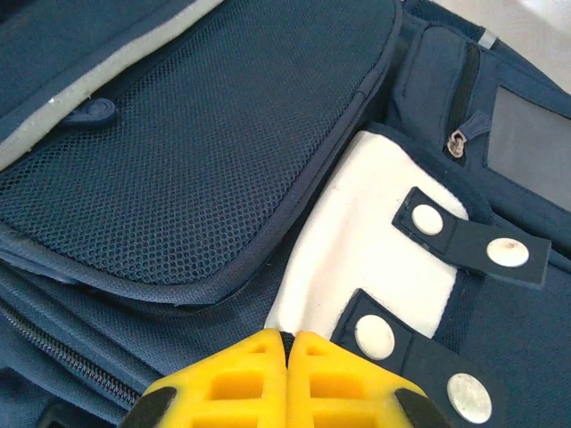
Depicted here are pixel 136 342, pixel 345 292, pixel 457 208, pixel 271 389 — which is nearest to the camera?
pixel 271 389

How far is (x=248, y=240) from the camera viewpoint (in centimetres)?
10.4

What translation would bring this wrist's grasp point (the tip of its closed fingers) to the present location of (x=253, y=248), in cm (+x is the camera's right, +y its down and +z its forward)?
(-1.0, -2.7, 1.1)

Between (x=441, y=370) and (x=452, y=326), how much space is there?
0.093ft

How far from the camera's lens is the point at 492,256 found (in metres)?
0.130

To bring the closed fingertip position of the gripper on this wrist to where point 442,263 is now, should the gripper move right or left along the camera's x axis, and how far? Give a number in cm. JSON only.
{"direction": "right", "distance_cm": 6.2}

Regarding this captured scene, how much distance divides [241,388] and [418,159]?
0.397ft

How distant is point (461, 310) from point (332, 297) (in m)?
0.057

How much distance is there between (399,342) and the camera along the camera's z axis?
0.114 meters

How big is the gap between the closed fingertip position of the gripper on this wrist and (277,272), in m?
0.030

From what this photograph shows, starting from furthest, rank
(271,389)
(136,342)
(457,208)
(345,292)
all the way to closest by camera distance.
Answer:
(457,208) > (345,292) > (136,342) > (271,389)

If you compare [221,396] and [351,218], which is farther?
[351,218]

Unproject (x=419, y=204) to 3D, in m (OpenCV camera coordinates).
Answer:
(0.055, -0.005, 0.144)

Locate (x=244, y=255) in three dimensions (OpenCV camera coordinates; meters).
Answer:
(-0.012, 0.011, 0.102)

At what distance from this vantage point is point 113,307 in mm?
102

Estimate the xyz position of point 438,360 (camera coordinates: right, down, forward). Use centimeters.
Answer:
(4.9, 4.6, 11.1)

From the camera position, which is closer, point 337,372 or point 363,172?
point 337,372

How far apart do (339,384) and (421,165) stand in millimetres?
110

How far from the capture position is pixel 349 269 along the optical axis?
0.407ft

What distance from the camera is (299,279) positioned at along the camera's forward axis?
111 mm

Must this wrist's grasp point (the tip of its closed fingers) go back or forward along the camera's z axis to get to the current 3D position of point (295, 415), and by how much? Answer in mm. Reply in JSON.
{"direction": "back", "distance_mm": 37}

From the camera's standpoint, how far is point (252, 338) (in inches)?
3.37

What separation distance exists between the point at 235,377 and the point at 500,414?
0.277 ft

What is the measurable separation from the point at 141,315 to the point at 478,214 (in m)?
0.139

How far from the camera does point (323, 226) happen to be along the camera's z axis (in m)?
0.121

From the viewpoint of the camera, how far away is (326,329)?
11.1 cm

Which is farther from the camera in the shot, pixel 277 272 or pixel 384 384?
pixel 277 272
